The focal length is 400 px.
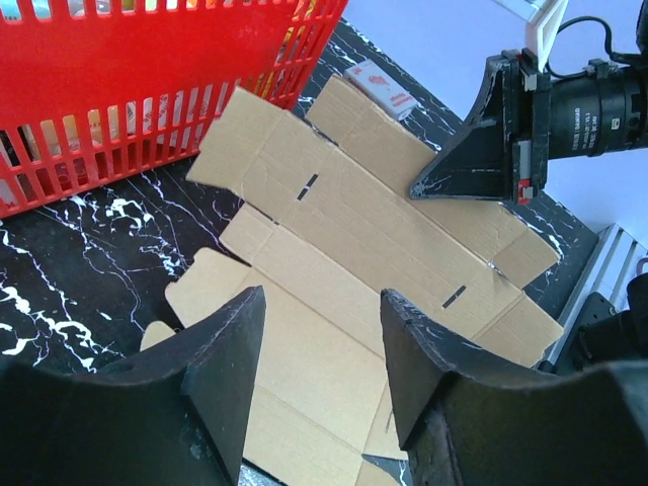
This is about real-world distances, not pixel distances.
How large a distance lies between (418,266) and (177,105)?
26.8cm

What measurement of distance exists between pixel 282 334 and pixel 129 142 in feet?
0.728

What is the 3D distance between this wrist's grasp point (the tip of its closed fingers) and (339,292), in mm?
236

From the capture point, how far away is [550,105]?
0.862 feet

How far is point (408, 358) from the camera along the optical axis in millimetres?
100

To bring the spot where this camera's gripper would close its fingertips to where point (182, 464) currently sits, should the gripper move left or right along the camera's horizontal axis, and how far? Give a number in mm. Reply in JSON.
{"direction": "left", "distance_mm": 24}

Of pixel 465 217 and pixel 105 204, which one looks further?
pixel 105 204

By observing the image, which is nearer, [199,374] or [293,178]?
[199,374]

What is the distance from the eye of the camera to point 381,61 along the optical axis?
28.55 inches

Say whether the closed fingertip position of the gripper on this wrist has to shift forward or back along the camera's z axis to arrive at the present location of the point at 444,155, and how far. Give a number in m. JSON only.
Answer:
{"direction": "forward", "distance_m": 0.162}

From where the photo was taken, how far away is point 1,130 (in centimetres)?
26.8

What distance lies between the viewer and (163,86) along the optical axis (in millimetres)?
326

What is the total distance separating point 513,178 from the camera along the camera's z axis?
0.285 m

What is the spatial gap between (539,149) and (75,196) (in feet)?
1.322

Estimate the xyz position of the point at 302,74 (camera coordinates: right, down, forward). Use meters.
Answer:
(-0.026, -0.195, 0.444)

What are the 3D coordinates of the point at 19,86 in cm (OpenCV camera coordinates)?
(-19.5, -10.2, 24.9)

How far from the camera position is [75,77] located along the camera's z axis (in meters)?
0.268

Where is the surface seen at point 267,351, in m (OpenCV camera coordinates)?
(-0.051, 0.092, 0.347)

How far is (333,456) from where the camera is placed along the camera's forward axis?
1.068 feet

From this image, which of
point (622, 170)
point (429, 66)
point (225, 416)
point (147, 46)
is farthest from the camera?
point (429, 66)

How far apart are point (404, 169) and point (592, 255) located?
48.0cm

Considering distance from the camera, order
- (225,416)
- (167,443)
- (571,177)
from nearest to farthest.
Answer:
(167,443)
(225,416)
(571,177)

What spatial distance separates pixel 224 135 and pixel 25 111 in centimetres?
13.2

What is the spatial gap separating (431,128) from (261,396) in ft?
1.698

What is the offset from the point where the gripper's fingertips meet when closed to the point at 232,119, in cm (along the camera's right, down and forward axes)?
(-7.0, -11.8, 15.7)

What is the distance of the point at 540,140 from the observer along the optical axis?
0.869ft

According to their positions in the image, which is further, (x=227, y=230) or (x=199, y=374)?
(x=227, y=230)
